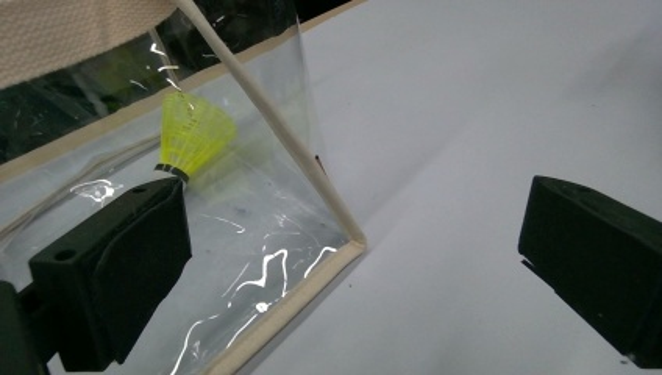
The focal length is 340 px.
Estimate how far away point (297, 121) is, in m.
0.327
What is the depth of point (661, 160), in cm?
22.6
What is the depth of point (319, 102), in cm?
34.6
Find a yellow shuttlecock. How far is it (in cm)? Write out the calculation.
Location: (199, 128)
Opposite edges: (161, 133), (227, 142)
Span in the image = √((227 - 161)² + (142 - 133)²) = 67 px
Actual span ≈ 5.2 cm
Depth = focal length · actual span / span in the image = 340 · 5.2 / 67 = 26.4 cm
